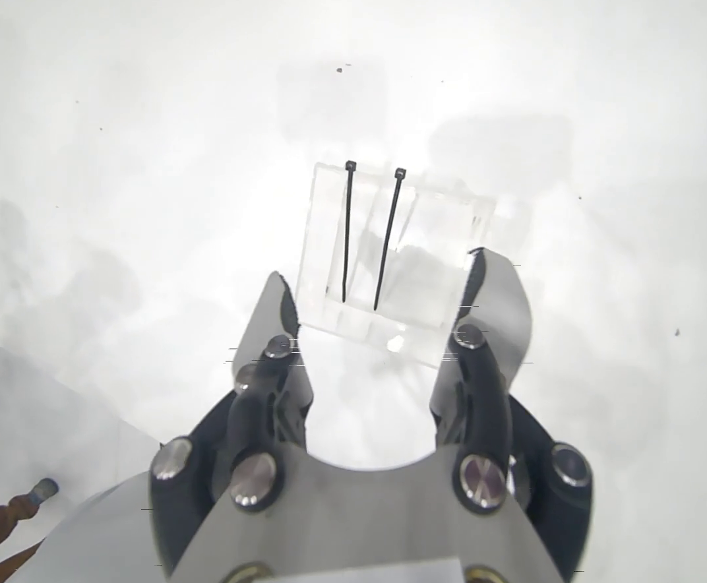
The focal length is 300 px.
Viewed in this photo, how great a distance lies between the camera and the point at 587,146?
0.132 m

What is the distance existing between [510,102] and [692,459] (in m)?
0.240

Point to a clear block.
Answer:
[425,262]

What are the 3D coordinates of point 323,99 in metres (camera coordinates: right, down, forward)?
(-0.018, -0.118, 0.176)

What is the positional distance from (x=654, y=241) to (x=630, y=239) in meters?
0.011

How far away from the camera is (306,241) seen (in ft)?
0.692

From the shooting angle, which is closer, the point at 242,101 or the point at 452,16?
the point at 452,16

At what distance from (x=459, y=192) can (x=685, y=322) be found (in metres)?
0.146

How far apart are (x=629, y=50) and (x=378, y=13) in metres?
0.127

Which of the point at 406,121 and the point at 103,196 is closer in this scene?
the point at 406,121

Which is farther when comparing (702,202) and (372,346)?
(372,346)

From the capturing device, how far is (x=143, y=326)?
30.0 cm

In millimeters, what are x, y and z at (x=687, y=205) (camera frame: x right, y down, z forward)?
(170, -44, 124)

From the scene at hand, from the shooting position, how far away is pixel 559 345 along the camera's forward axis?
168 millimetres

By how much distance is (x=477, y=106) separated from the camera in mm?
145

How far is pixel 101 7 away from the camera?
0.209 meters

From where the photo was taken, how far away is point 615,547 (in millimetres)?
180

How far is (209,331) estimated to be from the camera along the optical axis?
272 mm
